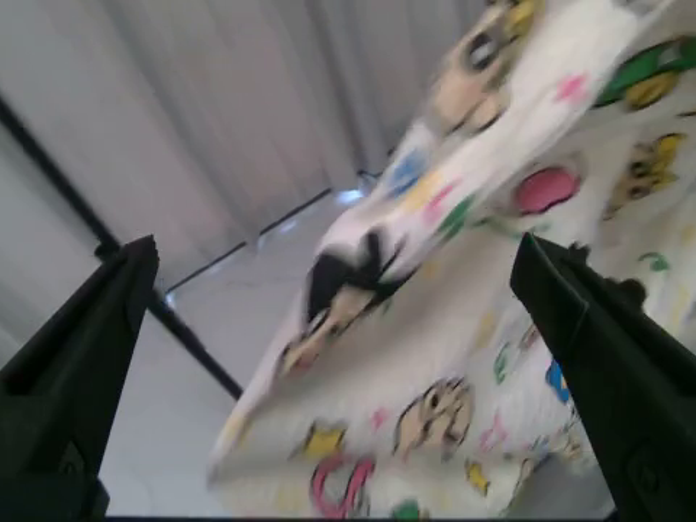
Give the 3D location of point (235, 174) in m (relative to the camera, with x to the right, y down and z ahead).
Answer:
(-0.371, -0.283, 1.518)

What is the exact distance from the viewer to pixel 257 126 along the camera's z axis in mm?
1465

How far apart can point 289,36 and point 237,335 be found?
891mm

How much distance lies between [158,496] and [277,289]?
26.28 inches

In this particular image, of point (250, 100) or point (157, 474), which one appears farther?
point (250, 100)

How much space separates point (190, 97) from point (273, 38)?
0.294 meters

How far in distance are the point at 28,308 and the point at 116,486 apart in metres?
0.621

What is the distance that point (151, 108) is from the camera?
4.108 ft

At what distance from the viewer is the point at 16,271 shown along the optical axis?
4.210 feet

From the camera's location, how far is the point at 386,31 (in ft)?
4.926

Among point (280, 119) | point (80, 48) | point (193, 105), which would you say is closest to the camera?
point (80, 48)

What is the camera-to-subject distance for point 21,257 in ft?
4.149

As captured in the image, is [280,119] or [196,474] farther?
[280,119]

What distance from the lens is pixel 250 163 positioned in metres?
1.525

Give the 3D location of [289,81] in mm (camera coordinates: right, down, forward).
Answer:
(-184, -552, 1440)

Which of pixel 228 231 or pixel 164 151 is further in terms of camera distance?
pixel 228 231

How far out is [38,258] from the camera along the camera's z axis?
1.296 m

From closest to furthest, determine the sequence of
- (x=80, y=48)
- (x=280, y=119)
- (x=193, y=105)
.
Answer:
(x=80, y=48)
(x=193, y=105)
(x=280, y=119)

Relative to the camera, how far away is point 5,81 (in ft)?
3.390

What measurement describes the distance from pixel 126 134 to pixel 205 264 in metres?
0.536

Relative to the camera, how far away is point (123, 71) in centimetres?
116.5

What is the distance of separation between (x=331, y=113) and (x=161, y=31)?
57.1 centimetres

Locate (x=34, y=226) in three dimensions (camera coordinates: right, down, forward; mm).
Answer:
(-886, -97, 1238)
